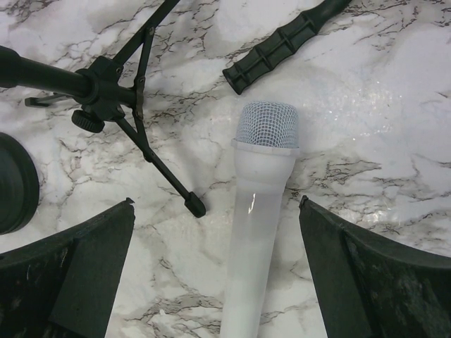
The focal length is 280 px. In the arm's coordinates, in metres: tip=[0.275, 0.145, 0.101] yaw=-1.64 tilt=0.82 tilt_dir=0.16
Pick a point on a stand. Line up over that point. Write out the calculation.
Stand: at (93, 86)
Spot straight below the gripper: (236, 192)
Gap right in the picture: about -0.083 m
Gap up in the picture: about 0.072 m
Picture right, in the arm's axes = (cos(yaw), sin(yaw)) = (cos(-1.64), sin(-1.64)) = (-0.069, -0.998)
Picture up, in the arm's axes = (-sin(yaw), cos(yaw)) = (0.998, -0.069)
Move = gap right * picture right + gap up * picture up = -0.083 * (-0.069, -0.998) + 0.072 * (0.998, -0.069) = (0.078, 0.078) m
Target = tip + move = (0.275, 0.145) + (0.078, 0.078) = (0.353, 0.223) m
Length of the move = sqrt(0.078^2 + 0.078^2) = 0.110 m
Lined up before moving (within 0.02 m)? 0.110 >= 0.02, so no
